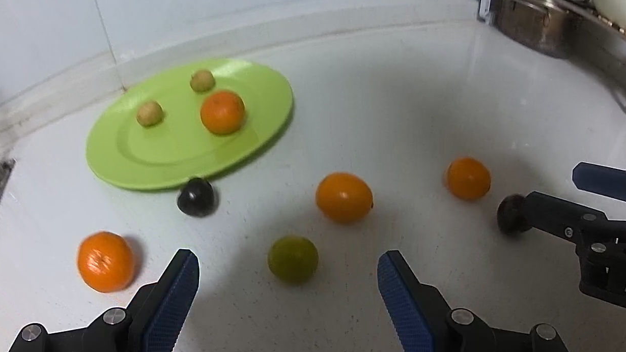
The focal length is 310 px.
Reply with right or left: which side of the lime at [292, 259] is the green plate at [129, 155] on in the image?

left

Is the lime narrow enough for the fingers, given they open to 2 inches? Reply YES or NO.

YES

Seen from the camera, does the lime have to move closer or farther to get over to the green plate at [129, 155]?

farther

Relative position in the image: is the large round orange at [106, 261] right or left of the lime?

left

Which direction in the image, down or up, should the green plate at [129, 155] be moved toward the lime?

down

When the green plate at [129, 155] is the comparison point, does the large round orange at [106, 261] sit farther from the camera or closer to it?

closer

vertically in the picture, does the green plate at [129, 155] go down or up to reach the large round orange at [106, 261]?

down

